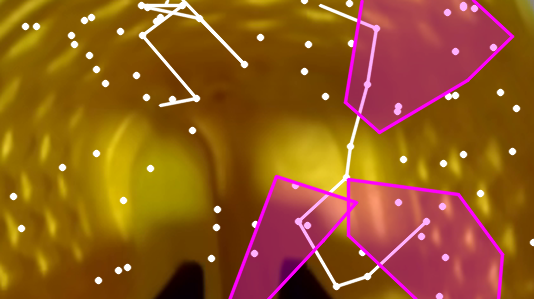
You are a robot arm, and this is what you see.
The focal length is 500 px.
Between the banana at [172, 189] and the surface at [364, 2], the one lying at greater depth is the banana at [172, 189].
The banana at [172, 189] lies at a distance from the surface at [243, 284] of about 0.053 meters.
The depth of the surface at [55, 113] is 0.179 meters.
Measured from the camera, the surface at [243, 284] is 0.215 meters away.
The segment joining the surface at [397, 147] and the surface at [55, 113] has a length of 0.141 meters.
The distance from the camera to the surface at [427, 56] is 0.169 meters.
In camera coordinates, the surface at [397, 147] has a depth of 0.205 meters.
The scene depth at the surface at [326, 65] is 0.211 meters.
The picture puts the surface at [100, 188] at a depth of 0.214 meters.
